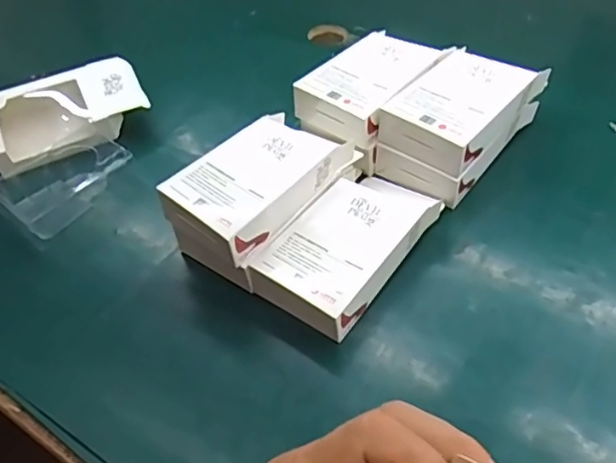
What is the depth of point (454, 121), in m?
0.572
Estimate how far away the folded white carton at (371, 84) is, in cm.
63.1
